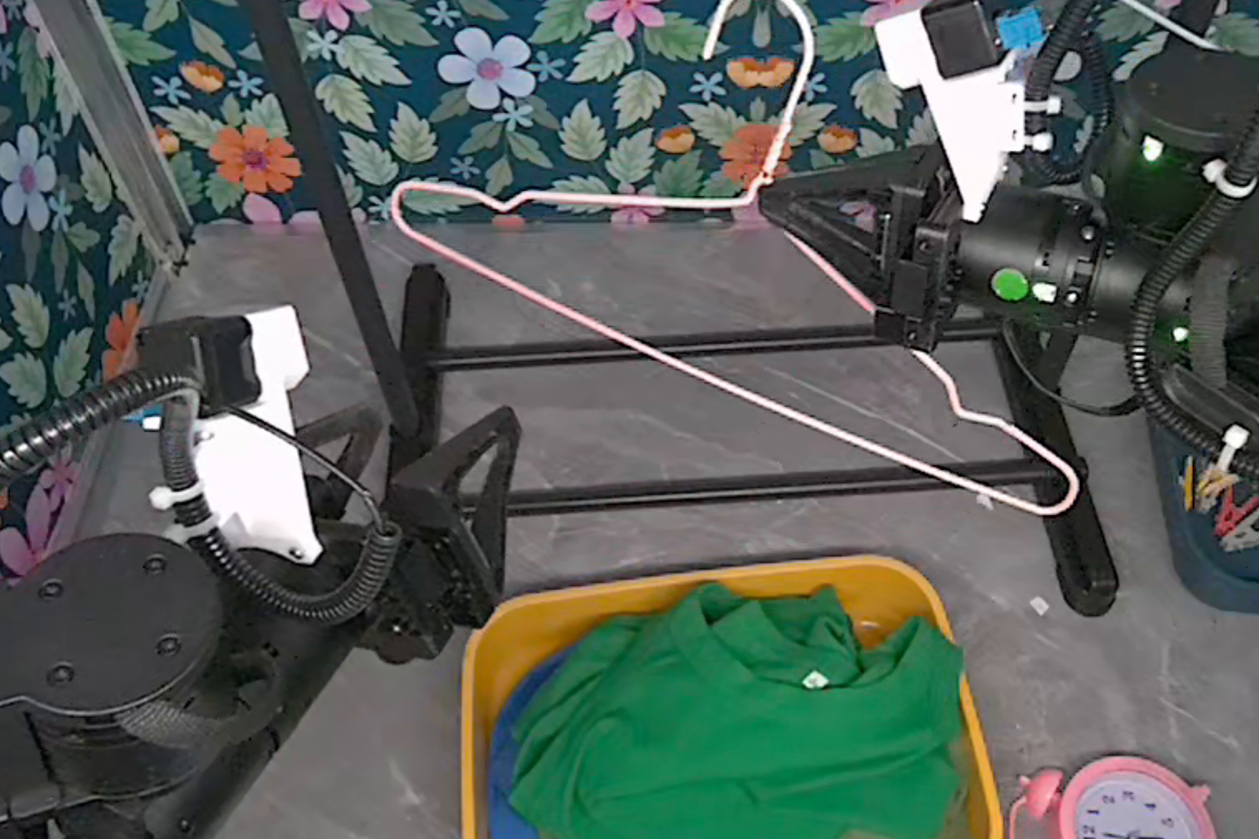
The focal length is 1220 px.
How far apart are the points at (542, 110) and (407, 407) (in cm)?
32.4
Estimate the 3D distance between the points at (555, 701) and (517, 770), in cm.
5.0
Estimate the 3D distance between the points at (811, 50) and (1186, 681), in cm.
64.5
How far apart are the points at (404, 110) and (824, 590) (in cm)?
60.1
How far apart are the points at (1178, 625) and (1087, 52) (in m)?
0.615
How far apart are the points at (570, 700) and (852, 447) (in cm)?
30.7
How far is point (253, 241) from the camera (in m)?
1.267
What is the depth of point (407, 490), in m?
0.441
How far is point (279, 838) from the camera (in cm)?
86.6
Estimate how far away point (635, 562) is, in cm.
99.3
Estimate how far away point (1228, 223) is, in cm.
44.6
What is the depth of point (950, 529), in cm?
101.9
